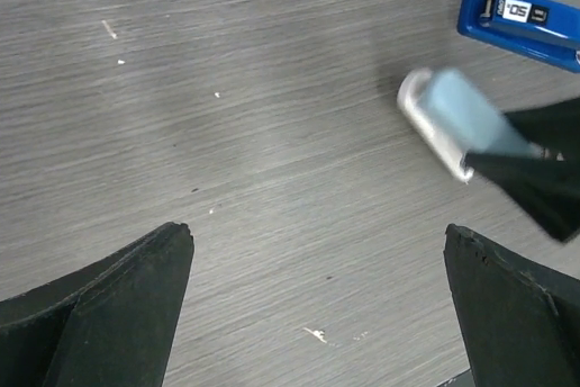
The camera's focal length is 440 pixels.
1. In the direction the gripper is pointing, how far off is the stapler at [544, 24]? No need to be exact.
20 centimetres more.
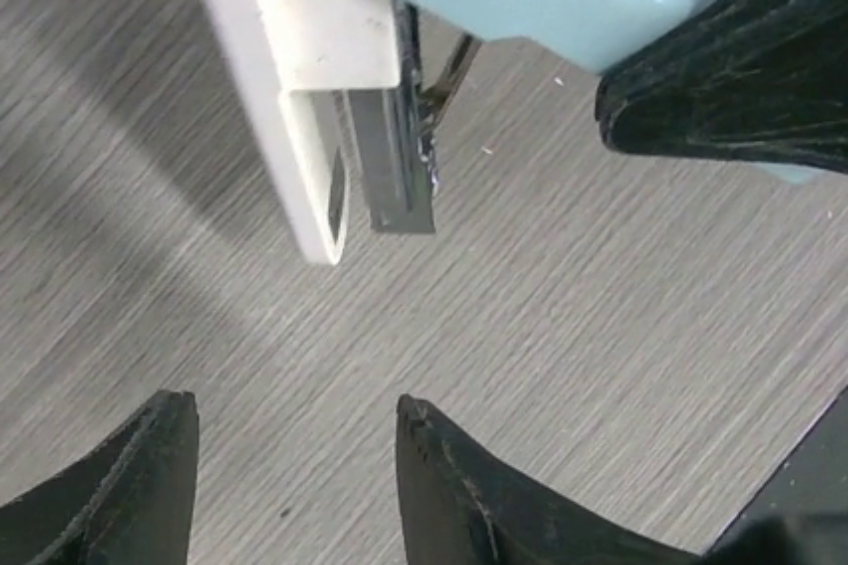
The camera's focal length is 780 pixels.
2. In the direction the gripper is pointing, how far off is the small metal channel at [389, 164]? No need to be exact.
3 centimetres more.
